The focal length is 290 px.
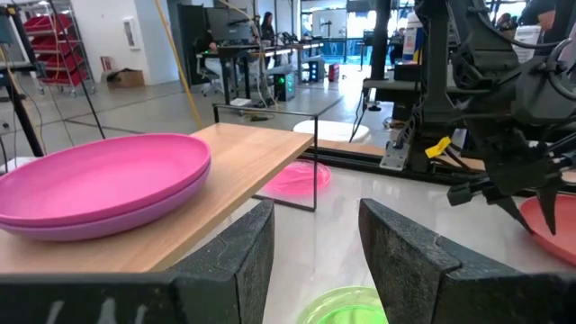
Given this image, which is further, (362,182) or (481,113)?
(362,182)

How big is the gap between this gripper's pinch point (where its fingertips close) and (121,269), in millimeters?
179

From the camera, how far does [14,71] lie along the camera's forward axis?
7.815 feet

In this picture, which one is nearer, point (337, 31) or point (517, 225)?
point (517, 225)

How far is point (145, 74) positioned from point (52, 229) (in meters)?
5.962

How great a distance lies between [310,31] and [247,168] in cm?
436.2

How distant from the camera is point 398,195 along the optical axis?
0.577m

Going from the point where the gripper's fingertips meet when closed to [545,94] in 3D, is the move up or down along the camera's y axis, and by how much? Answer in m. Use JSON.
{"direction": "up", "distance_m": 0.099}

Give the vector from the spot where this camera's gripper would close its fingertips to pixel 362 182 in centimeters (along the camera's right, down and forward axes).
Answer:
(14.6, 1.8, 52.4)

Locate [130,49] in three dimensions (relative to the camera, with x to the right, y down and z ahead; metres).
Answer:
(-2.900, -2.094, 5.259)

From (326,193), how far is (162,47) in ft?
18.915

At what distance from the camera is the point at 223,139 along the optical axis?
0.467 metres

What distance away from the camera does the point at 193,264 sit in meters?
0.060

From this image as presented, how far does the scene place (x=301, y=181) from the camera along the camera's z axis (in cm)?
63.9

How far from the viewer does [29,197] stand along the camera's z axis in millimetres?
276

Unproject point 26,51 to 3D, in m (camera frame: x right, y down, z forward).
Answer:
(-2.166, -0.930, 2.372)

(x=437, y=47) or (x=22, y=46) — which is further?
(x=22, y=46)

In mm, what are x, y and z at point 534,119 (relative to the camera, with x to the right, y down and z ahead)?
(279, -52, 330)

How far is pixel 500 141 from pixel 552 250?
0.587ft

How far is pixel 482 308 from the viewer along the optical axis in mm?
47

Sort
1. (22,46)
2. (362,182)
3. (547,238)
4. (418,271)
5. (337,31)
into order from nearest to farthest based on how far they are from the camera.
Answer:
1. (418,271)
2. (547,238)
3. (362,182)
4. (22,46)
5. (337,31)

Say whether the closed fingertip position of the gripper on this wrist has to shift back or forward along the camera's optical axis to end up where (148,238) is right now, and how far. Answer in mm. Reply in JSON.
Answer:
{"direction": "forward", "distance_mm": 133}

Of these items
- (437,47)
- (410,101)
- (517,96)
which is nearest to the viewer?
(517,96)

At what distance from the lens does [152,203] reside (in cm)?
23.5

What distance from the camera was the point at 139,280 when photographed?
0.035m

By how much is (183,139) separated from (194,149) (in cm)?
3.3

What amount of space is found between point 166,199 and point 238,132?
266 millimetres
